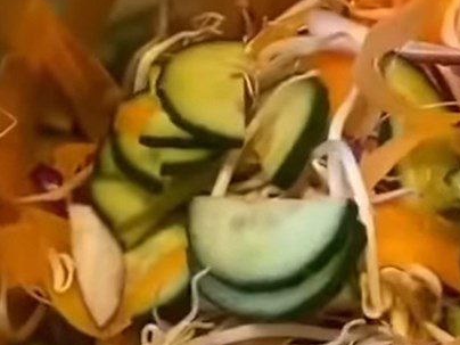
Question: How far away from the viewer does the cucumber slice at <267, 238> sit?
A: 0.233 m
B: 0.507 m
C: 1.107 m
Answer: B: 0.507 m

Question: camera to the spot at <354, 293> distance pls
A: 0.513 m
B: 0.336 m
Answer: A: 0.513 m

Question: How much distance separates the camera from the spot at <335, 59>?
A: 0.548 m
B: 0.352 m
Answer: A: 0.548 m

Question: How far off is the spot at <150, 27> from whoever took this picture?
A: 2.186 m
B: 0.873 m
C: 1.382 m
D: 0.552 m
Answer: D: 0.552 m

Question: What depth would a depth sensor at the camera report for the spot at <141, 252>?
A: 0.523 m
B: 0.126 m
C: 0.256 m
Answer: A: 0.523 m

